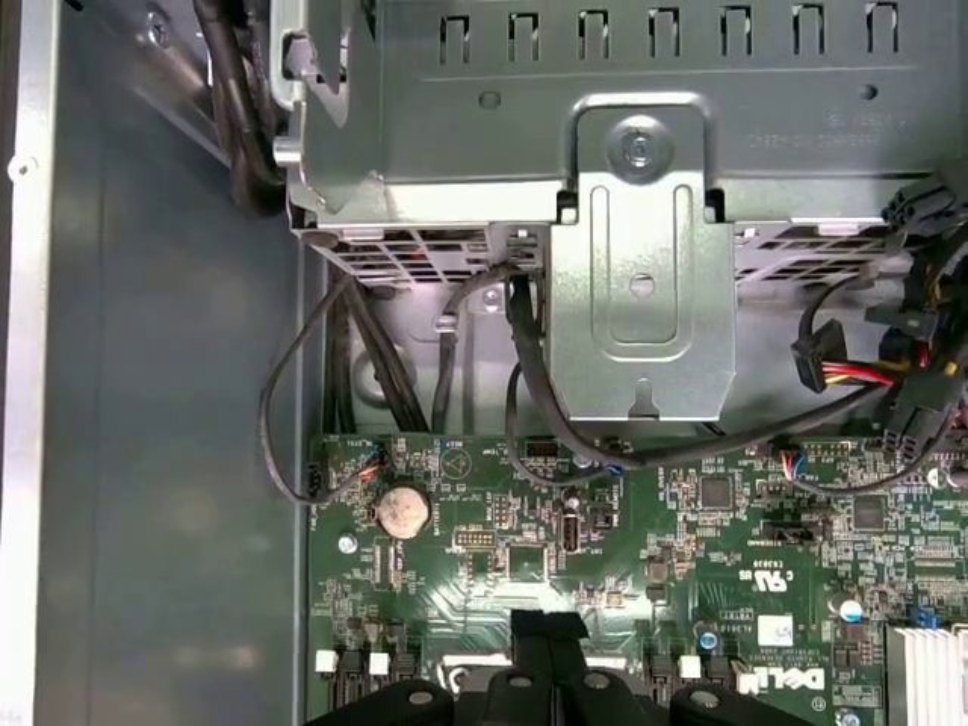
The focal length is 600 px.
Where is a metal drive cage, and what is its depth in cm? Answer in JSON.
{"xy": [634, 256], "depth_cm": 15.7}
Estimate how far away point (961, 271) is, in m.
0.16
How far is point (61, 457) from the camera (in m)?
0.11
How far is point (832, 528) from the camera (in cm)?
22.9
